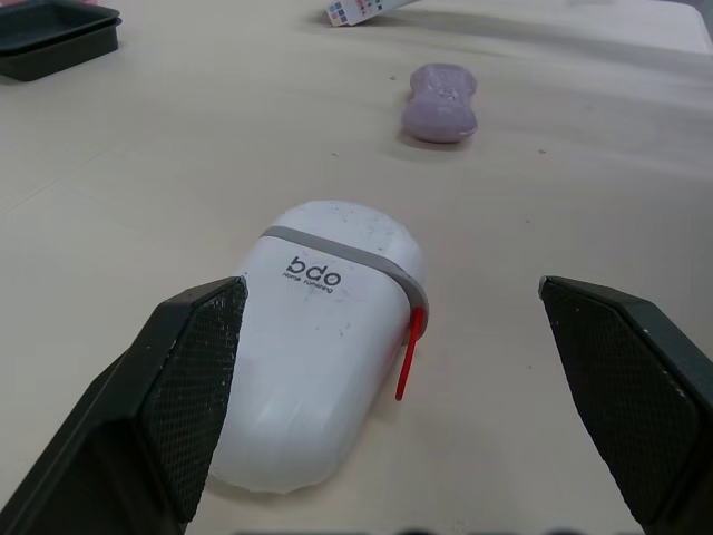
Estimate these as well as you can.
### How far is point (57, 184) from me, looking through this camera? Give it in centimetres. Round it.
26 cm

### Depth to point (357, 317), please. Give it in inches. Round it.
5 in

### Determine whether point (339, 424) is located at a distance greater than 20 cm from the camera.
nope

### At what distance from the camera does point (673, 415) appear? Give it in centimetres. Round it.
6 cm

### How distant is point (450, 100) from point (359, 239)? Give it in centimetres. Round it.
17 cm

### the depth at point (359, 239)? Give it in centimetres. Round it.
16 cm

